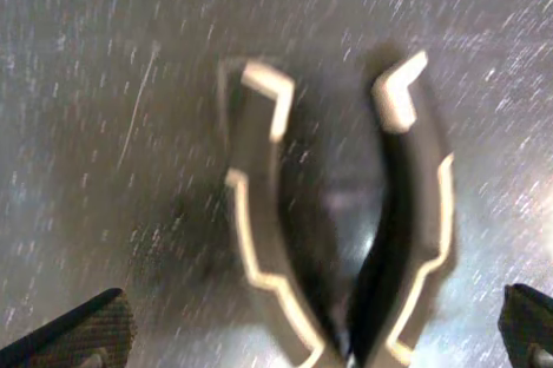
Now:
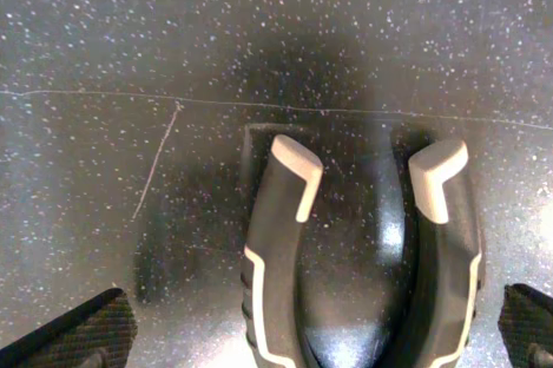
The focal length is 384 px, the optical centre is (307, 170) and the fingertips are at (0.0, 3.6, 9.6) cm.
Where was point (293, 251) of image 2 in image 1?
[273, 170]
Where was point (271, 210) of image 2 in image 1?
[250, 133]
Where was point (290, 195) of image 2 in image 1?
[265, 112]
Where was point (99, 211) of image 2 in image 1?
[87, 161]
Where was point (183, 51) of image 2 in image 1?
out of view
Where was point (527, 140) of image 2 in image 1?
[482, 56]
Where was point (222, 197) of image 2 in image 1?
[203, 136]
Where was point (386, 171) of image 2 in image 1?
[355, 98]
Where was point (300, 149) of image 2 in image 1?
[269, 68]
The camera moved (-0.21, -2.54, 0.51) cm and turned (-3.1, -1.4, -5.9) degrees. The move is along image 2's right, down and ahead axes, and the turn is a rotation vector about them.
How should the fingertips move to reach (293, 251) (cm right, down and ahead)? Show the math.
Same point in image 1: (273, 170)
Lens distortion: small
Corrected for the turn = (273, 170) rotated by (3.1, 1.4, 5.9) degrees = (284, 146)
Shift in y = 146 - 251 = -105 px
Pixels from centre = 146 - 170 = -24 px
Depth = (focal length * move down - pixels from centre * move ahead) / shift = (384 * (-2.54) - (-24) * 0.51) / (-105) = (-975.36 - (-12.24)) / (-105) = -963.12 / (-105) = 9.2 cm
Right of the camera = (x - centre x) * depth / focal length = (293 - 307) * 9.2 / 384 = -0.3 cm
Down from the camera = (y - centre y) * depth / focal length = (251 - 170) * 9.2 / 384 = 1.9 cm
From the fingertips = (right, down, depth) - fingertips = (-0.3, 1.9, 9.2) - (0.0, 3.6, 9.6) = (-0.3, -1.7, -0.4) cm
Would closing now pinch that exact spot? maybe
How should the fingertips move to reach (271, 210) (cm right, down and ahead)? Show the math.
Same point in image 1: (250, 133)
Lens distortion: small
Corrected for the turn = (250, 133) rotated by (3.1, 1.4, 5.9) degrees = (264, 107)
Shift in y = 107 - 210 = -103 px
Pixels from centre = 107 - 170 = -63 px
Depth = (focal length * move down - pixels from centre * move ahead) / shift = (384 * (-2.54) - (-63) * 0.51) / (-103) = (-975.36 - (-32.13)) / (-103) = -943.23 / (-103) = 9.2 cm
Right of the camera = (x - centre x) * depth / focal length = (271 - 307) * 9.2 / 384 = -0.9 cm
Down from the camera = (y - centre y) * depth / focal length = (210 - 170) * 9.2 / 384 = 1.0 cm
From the fingertips = (right, down, depth) - fingertips = (-0.9, 1.0, 9.2) - (0.0, 3.6, 9.6) = (-0.9, -2.6, -0.4) cm
Would closing now pinch that exact spot? no
